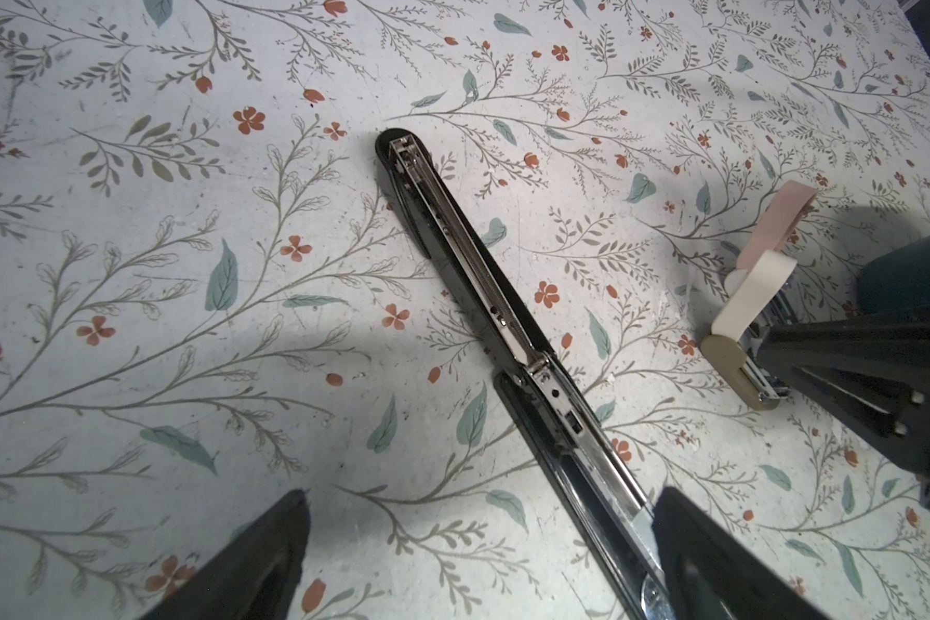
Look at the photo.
<question>Determine the left-right offset of the long black stapler seen at [500, 304] from the fingertips. (in m)</question>
<answer>0.012 metres right</answer>
<question>how far till the fingertips are even with the long black stapler seen at [500, 304]
(in m)</question>
<answer>0.101 metres</answer>
